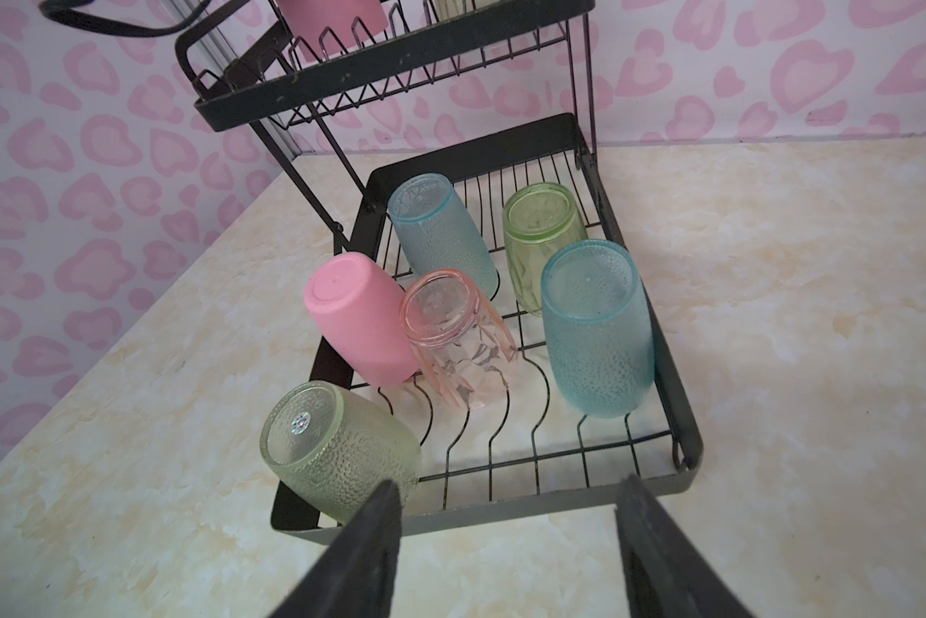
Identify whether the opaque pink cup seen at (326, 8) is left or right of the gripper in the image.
left
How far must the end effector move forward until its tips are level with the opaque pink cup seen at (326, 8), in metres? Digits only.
0.259
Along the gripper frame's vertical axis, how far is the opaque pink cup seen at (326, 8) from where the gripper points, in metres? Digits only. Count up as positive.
0.135
